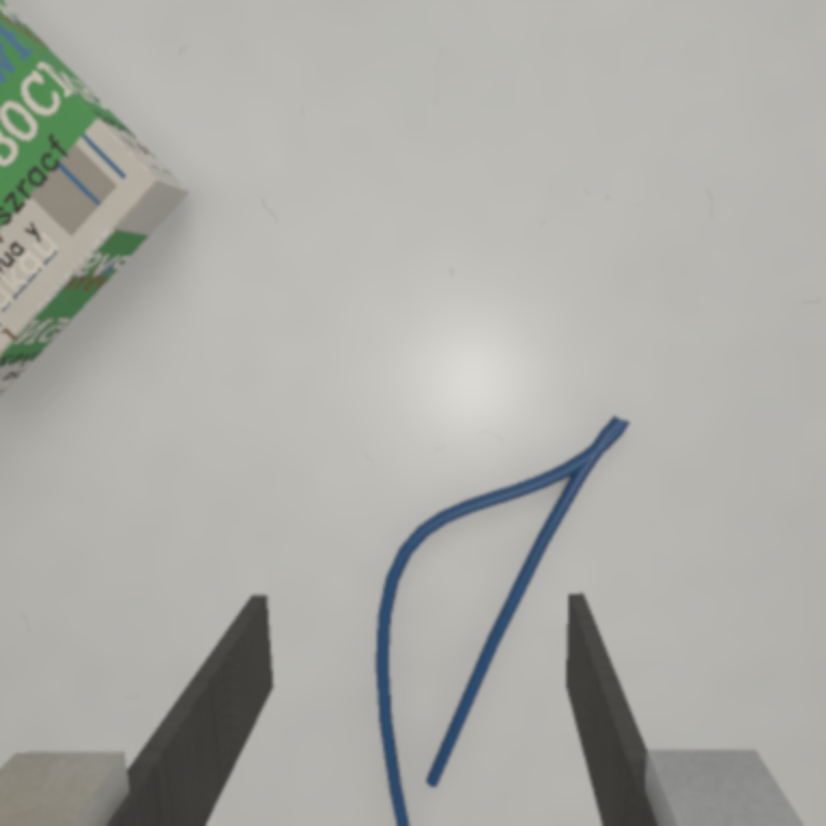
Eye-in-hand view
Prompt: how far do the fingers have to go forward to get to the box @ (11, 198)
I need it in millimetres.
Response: 111 millimetres.

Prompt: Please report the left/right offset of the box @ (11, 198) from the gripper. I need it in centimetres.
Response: 15.4 centimetres left.

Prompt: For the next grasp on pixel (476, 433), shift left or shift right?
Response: Right.

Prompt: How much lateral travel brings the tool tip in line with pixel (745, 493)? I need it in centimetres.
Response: 13.3 centimetres right.

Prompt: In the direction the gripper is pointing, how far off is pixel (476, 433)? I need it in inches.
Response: 5.4 inches.

